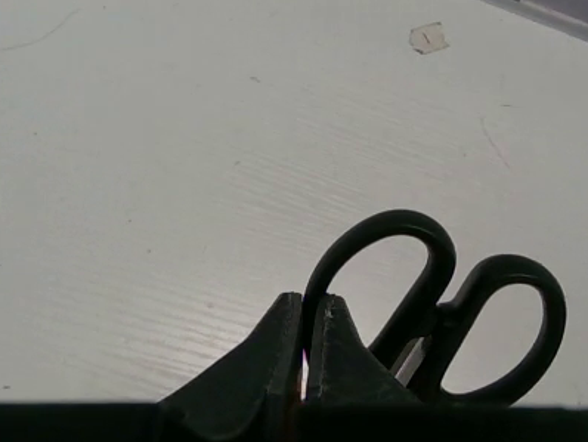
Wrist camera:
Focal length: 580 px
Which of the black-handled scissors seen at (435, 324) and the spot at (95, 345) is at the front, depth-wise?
the black-handled scissors seen at (435, 324)
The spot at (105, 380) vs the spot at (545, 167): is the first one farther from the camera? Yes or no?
no
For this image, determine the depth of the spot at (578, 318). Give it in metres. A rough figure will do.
0.32 metres
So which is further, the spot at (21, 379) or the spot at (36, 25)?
the spot at (36, 25)
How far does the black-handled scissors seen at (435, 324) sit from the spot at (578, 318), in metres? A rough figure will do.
0.23 metres
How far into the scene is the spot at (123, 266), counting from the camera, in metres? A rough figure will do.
0.30 metres
